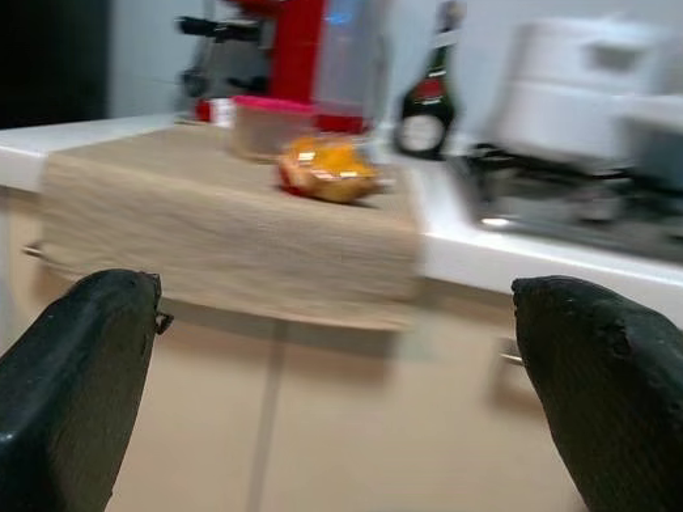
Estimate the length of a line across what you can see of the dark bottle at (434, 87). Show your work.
Real size ≈ 22.8 cm
Opposite edges: (413, 156), (461, 5)
Size in pixels = √((461 − 413)² + (156 − 5)²) = 158 px
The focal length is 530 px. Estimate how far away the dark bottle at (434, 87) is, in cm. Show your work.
Distance = focal length × real size / size in pixels = 530 × 22.8 / 158 = 76.5 cm
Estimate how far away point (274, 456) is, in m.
0.48
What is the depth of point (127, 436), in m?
0.09
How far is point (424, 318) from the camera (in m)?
0.42
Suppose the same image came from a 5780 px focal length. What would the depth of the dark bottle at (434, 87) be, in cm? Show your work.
Distance = focal length × real size / size in pixels = 5780 × 22.8 / 158 = 834.1 cm
